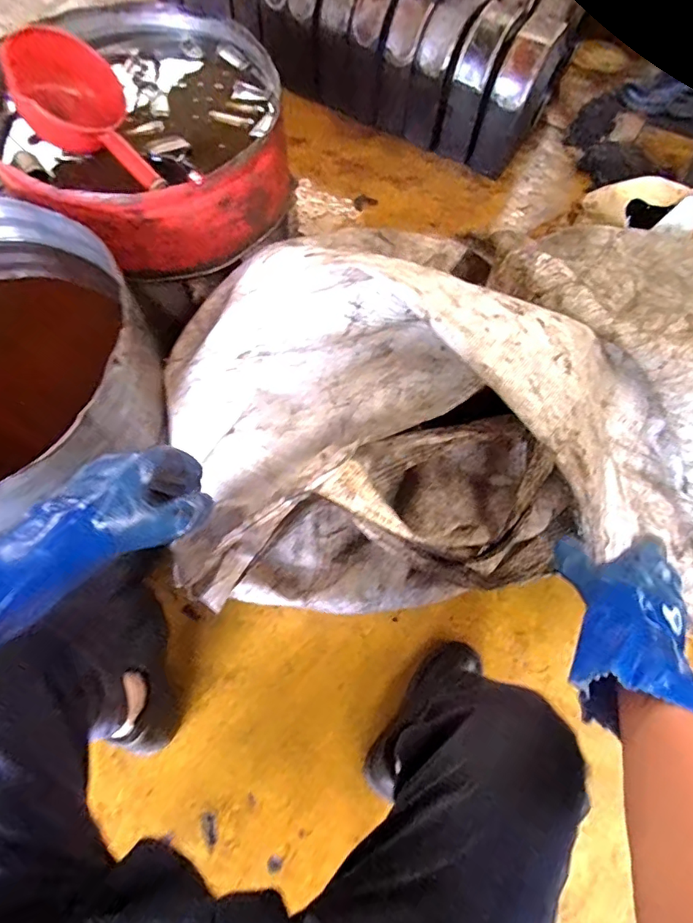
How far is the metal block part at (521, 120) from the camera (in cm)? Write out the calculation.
Edge pixels: (567, 23), (490, 178)
Real size ≈ 41.8 cm
Size in pixels = √((567 - 490)² + (178 - 23)²) = 173 px
Focal length ≈ 490 px
Distance = focal length × real size / size in pixels = 490 × 41.8 / 173 = 118.4 cm
